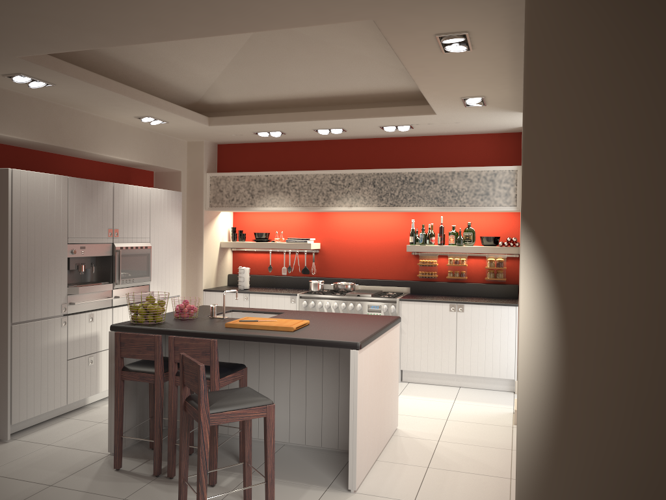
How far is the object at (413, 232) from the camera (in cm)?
741.0
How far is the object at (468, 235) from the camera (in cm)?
729.6
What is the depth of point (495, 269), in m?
7.211
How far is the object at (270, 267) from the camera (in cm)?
824.5
